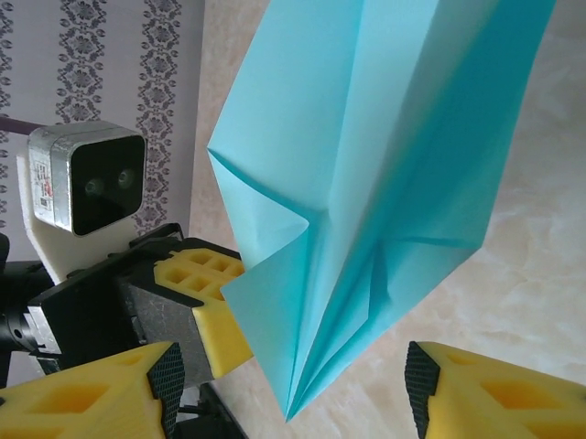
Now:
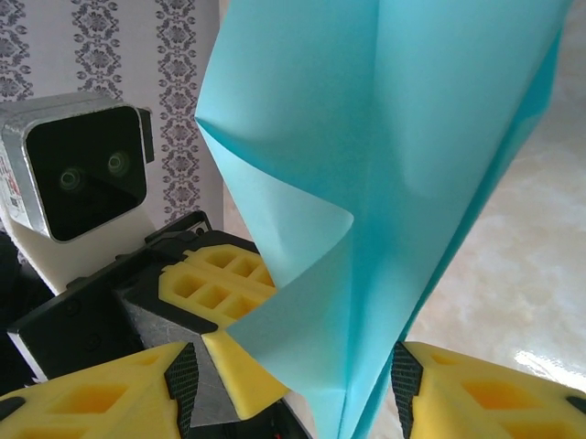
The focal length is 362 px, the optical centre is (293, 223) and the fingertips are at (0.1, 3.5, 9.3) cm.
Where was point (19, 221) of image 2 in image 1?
[42, 218]
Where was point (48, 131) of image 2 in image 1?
[86, 150]
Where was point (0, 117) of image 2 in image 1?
[49, 137]
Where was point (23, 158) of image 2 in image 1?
[66, 169]
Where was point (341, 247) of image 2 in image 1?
[297, 242]
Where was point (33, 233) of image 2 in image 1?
[52, 229]
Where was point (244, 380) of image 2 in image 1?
[220, 345]
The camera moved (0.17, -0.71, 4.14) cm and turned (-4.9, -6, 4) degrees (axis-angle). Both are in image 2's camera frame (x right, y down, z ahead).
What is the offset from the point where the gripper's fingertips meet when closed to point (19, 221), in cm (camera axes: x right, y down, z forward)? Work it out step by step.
In image 1: (42, 218)
Lens distortion: small
Corrected for the turn = (42, 218) rotated by (4.9, 6, -4) degrees = (93, 203)
Shift in x = 93 − 19 = 74 px
Pixels from centre = 93 − 293 = -200 px
Depth = (focal length × move right − pixels from centre × move ahead) ÷ shift = (362 × 0.17 − (-200) × 4.14) ÷ 74 = (61.54 − (-828)) ÷ 74 = 889.54 ÷ 74 = 12.0 cm
Right of the camera = (x − centre x) × depth ÷ focal length = (19 − 293) × 12.0 ÷ 362 = -9.1 cm
Down from the camera = (y − centre y) × depth ÷ focal length = (221 − 223) × 12.0 ÷ 362 = -0.1 cm
From the fingertips = (right, down, depth) − fingertips = (-9.1, -0.1, 12.0) − (0.1, 3.5, 9.3) = (-9.2, -3.6, 2.7) cm
Between the fingers? no
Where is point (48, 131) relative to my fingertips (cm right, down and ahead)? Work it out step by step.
In image 1: (86, 150)
Lens distortion: small
Corrected for the turn = (86, 150) rotated by (4.9, 6, -4) degrees = (125, 135)
Shift in x = 125 − 48 = 77 px
Pixels from centre = 125 − 293 = -168 px
Depth = (focal length × move right − pixels from centre × move ahead) ÷ shift = (362 × 0.17 − (-168) × 4.14) ÷ 77 = (61.54 − (-695.52)) ÷ 77 = 757.06 ÷ 77 = 9.8 cm
Right of the camera = (x − centre x) × depth ÷ focal length = (48 − 293) × 9.8 ÷ 362 = -6.6 cm
Down from the camera = (y − centre y) × depth ÷ focal length = (131 − 223) × 9.8 ÷ 362 = -2.5 cm
From the fingertips = (right, down, depth) − fingertips = (-6.6, -2.5, 9.8) − (0.1, 3.5, 9.3) = (-6.7, -6.0, 0.5) cm
Between the fingers? no
